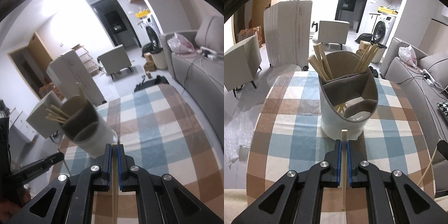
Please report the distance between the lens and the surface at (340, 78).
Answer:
Approximately 7.0 inches
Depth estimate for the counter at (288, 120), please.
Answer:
Approximately 10.9 inches
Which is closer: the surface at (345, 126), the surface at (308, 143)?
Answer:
The surface at (345, 126)
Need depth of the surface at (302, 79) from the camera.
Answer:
Approximately 15.3 inches
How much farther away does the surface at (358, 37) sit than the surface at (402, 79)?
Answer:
Approximately 41.9 inches
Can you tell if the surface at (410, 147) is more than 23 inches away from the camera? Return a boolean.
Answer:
False
